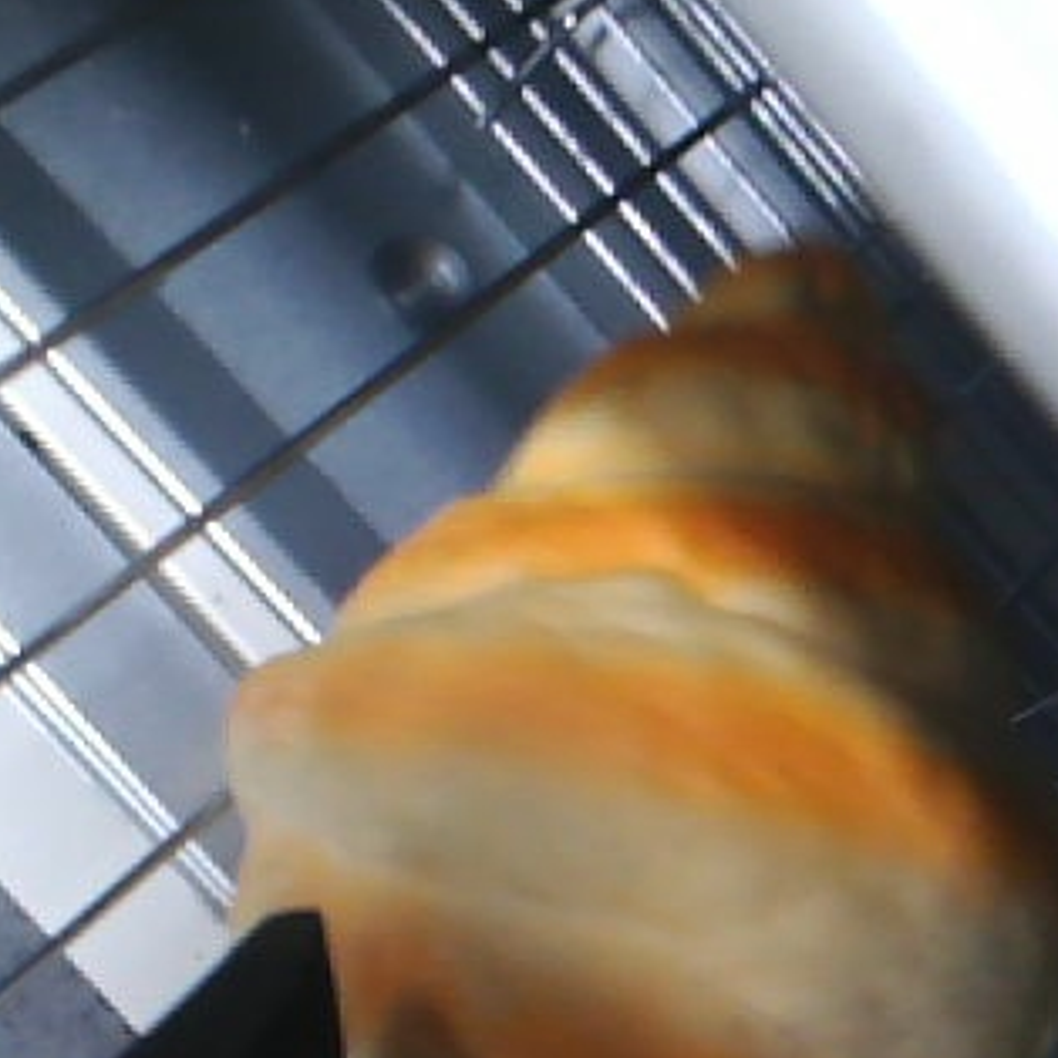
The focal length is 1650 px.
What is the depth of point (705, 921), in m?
0.123
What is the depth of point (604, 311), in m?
0.246
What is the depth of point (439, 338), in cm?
23.1
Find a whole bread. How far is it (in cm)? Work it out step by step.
Position in the image: (651, 813)
Endpoints: (241, 893), (1045, 808)
Apparent size = √((1045 - 241)² + (893 - 808)²) = 808 px
True size ≈ 6.6 cm
Depth = focal length × true size / apparent size = 1650 × 6.6 / 808 = 13.5 cm
